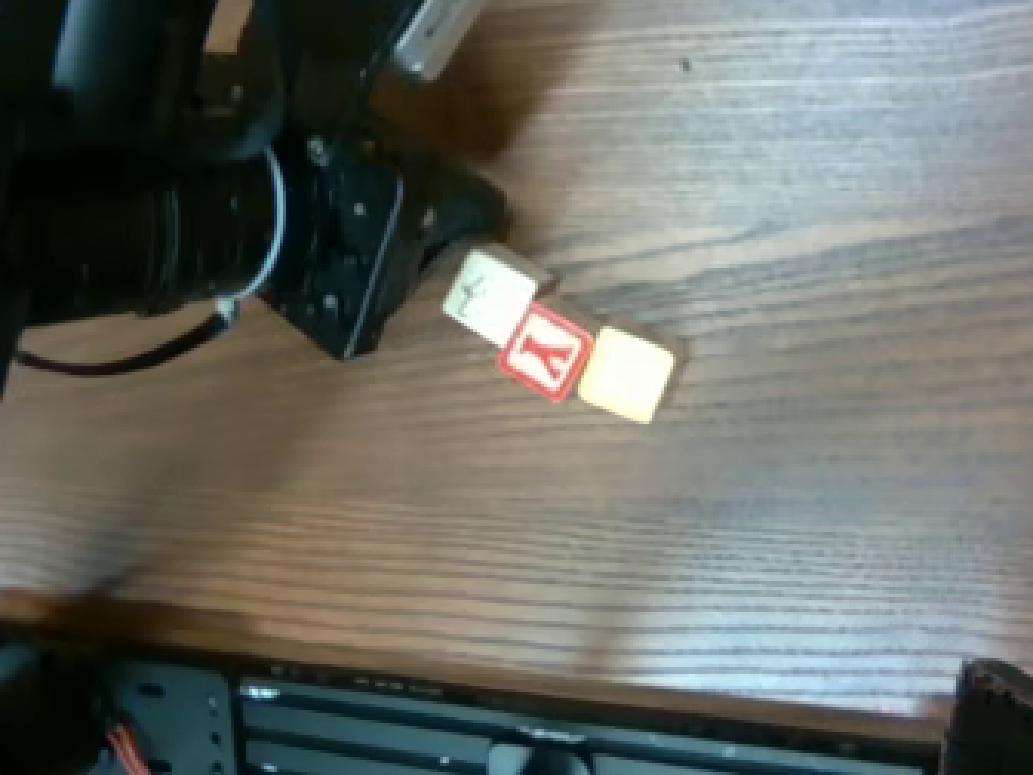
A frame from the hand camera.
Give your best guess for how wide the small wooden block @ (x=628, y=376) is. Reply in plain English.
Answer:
Just about 3.0 cm.
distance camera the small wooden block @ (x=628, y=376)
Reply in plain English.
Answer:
I'd estimate 37.9 cm.
